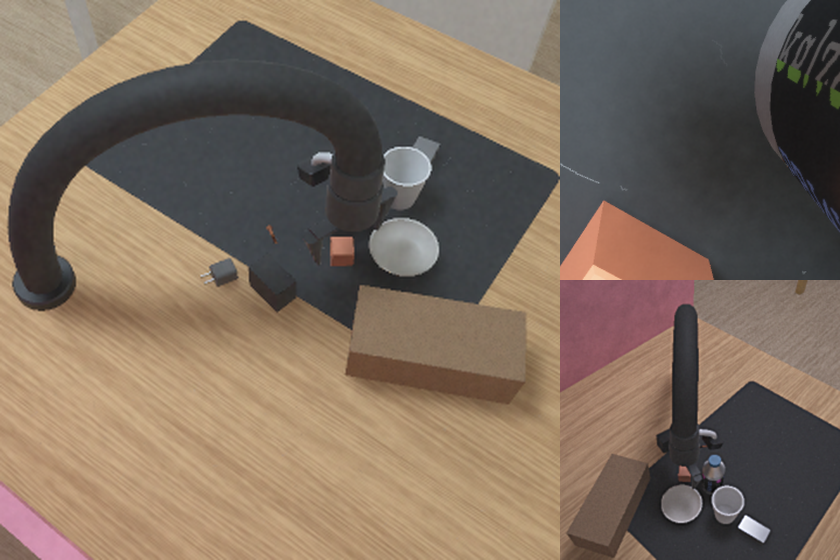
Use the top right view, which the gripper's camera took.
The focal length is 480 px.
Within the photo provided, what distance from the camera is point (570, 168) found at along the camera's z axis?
0.389 ft

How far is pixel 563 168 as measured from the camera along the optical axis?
11.8cm

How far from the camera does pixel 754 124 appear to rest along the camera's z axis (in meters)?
0.121

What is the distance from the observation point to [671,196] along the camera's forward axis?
0.124 m

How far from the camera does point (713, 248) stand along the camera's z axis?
130 millimetres

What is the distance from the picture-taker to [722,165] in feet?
0.404
